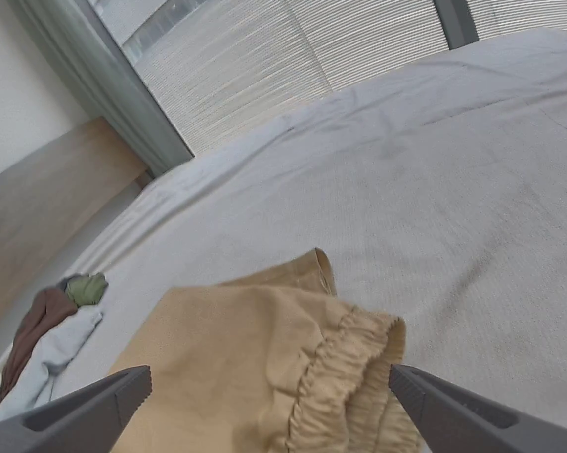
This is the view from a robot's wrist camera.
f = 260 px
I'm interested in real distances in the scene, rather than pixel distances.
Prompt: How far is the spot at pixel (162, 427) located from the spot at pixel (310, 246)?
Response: It comes to 19.9 cm.

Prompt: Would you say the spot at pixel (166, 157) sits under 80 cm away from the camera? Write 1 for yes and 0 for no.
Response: 0

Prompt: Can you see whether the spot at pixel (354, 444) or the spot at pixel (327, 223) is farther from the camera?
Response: The spot at pixel (327, 223) is more distant.

